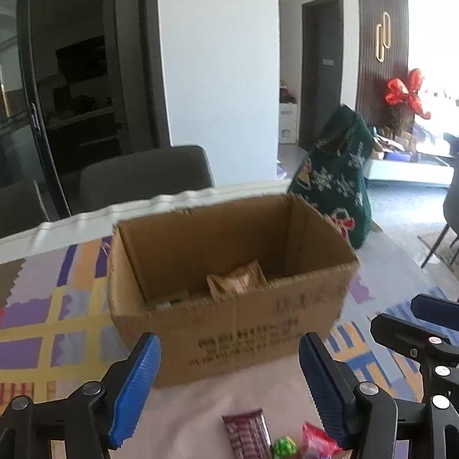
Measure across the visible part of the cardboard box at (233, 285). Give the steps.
Physical size ~ 19.8 cm
Opposite edges: (219, 204), (248, 366)
Apparent size = sqrt((248 - 219)**2 + (366 - 204)**2) = 165 px
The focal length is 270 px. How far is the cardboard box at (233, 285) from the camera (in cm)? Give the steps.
Depth = focal length * physical size / apparent size = 270 * 19.8 / 165 = 32.4 cm
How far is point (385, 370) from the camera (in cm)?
29.5
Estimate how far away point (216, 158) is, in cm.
138.6
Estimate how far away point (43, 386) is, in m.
0.282
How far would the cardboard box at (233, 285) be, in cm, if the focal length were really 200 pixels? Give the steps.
Depth = focal length * physical size / apparent size = 200 * 19.8 / 165 = 24.0 cm
